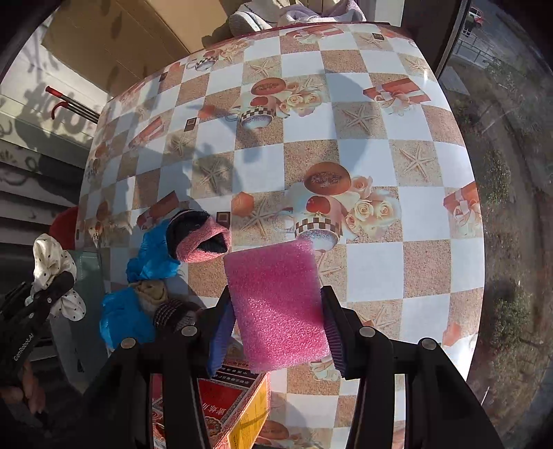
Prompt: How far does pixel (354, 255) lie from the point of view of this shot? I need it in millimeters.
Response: 242 mm

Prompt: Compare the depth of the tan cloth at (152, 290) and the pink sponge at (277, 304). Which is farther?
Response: The tan cloth

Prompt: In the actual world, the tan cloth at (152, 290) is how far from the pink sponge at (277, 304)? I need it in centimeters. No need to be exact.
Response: 23 cm

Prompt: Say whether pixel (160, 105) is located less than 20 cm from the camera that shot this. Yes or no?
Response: No

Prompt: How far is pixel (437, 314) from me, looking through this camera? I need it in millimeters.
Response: 210 mm

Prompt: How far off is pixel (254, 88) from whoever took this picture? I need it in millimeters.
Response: 292 mm

